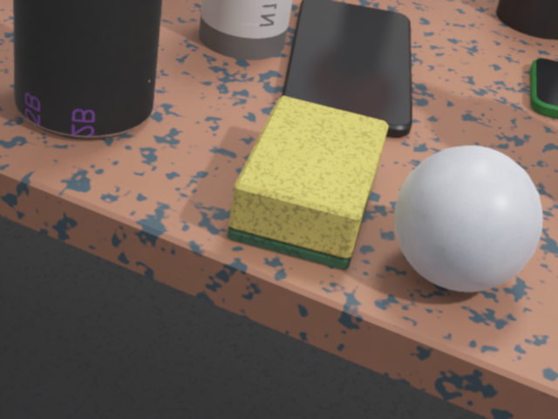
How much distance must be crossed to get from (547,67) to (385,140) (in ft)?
0.51

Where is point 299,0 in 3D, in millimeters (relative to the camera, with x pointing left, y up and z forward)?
(-14, 146, 698)

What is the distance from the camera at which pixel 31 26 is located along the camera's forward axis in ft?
1.59

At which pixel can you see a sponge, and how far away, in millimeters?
(308, 182), 459 millimeters

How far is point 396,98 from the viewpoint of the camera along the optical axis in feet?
1.92

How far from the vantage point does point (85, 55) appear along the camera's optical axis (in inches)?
19.09

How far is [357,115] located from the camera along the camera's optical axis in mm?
515

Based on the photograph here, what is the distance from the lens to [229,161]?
52.2 cm

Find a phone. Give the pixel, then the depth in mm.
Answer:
(353, 62), 615 mm

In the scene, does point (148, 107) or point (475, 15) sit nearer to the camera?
point (148, 107)

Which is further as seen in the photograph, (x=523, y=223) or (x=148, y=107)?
(x=148, y=107)

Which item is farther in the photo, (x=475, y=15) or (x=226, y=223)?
(x=475, y=15)

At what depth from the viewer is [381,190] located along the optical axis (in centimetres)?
52.0

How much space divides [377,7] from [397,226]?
0.30m

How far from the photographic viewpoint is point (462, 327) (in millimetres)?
442

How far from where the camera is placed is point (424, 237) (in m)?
0.43

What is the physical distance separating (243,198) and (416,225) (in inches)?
3.11

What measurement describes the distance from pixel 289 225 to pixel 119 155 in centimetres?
10.9

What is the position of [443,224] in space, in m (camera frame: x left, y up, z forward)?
(-0.070, -0.006, 0.423)
